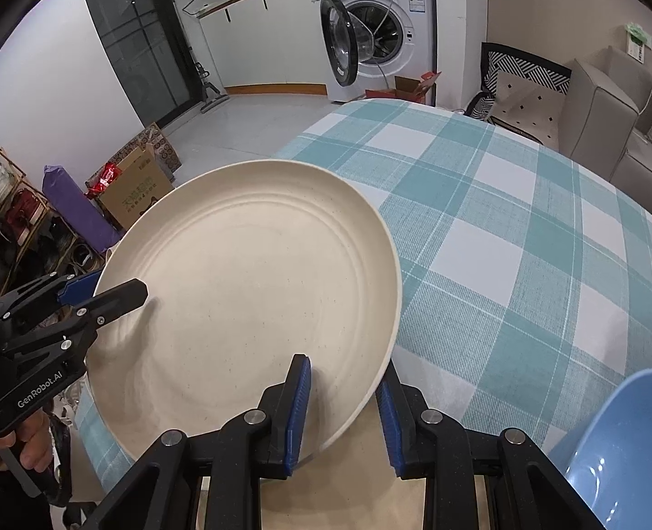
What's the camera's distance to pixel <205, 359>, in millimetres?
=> roughly 140 mm
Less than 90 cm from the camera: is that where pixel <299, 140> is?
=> yes
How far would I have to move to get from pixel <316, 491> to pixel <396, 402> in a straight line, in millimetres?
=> roughly 121 mm
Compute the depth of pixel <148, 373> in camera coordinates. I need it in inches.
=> roughly 5.5 in
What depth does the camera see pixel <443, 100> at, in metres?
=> roughly 1.100 m
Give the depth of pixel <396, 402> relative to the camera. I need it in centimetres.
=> roughly 8.1 cm
